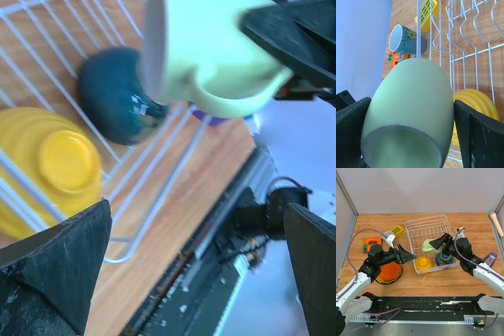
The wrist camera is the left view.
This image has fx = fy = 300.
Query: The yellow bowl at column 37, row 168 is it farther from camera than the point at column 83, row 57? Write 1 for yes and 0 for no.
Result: 0
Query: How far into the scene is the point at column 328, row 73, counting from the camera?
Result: Approximately 0.185 m.
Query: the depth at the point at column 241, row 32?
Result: Approximately 0.178 m.
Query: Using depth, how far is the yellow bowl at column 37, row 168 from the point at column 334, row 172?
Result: Approximately 0.761 m.
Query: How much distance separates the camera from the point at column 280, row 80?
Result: Approximately 0.192 m.
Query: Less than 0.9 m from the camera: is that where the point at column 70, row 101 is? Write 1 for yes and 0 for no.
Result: 1
